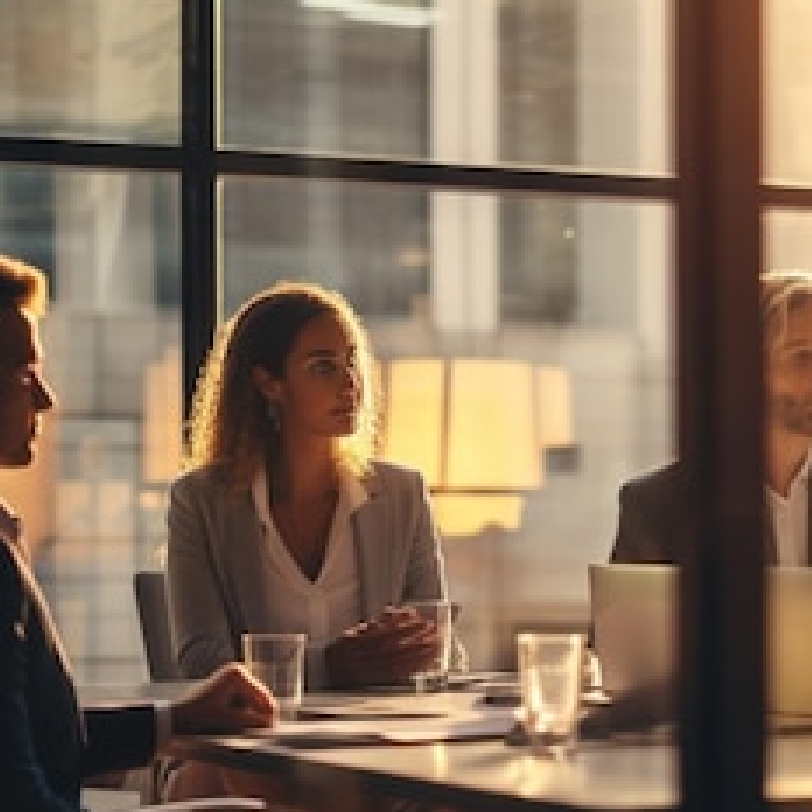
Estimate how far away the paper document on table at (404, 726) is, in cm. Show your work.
Edge pixels: (264, 739), (517, 723)
Actual size: about 34.8 cm
Apparent size = sqrt((517 - 264)^2 + (739 - 723)^2) = 254 px
Focal length: about 2630 px
Depth = focal length * actual size / apparent size = 2630 * 34.8 / 254 = 360.3 cm
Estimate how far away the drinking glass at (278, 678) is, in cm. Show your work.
Edge pixels: (284, 632), (284, 717)
Actual size: about 12.7 cm
Apparent size = 717 - 632 = 85 px
Depth = focal length * actual size / apparent size = 2630 * 12.7 / 85 = 393.0 cm
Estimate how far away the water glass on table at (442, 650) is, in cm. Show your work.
Edge pixels: (434, 600), (435, 690)
Actual size: about 14.9 cm
Apparent size = sqrt((435 - 434)^2 + (690 - 600)^2) = 90 px
Depth = focal length * actual size / apparent size = 2630 * 14.9 / 90 = 435.4 cm
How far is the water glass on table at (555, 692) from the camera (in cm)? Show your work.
Edge pixels: (551, 633), (551, 752)
Actual size: about 14.1 cm
Apparent size = 752 - 633 = 119 px
Depth = focal length * actual size / apparent size = 2630 * 14.1 / 119 = 311.6 cm
